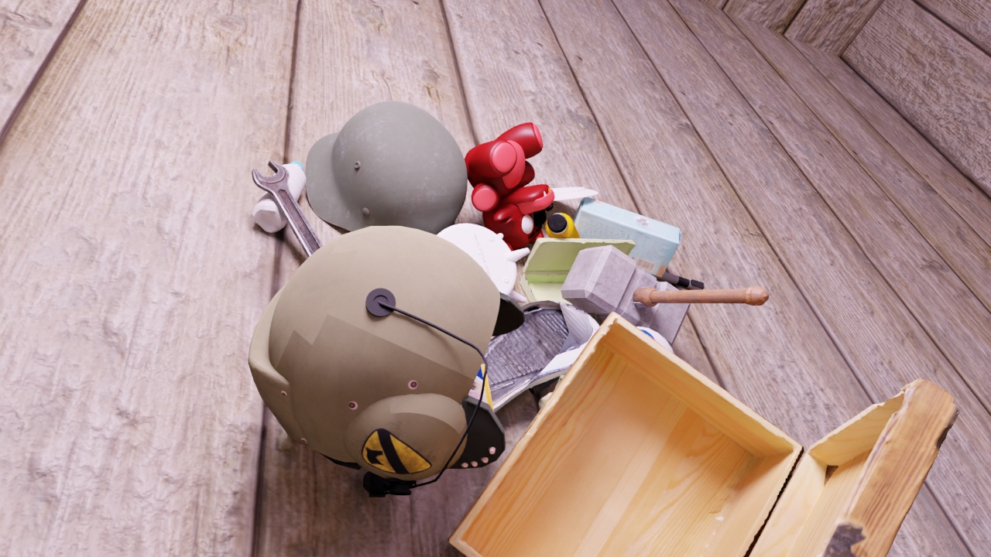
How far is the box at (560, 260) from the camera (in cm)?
107.0
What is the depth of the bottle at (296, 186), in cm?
96.1
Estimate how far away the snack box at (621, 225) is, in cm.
118.3
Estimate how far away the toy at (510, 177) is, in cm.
107.2
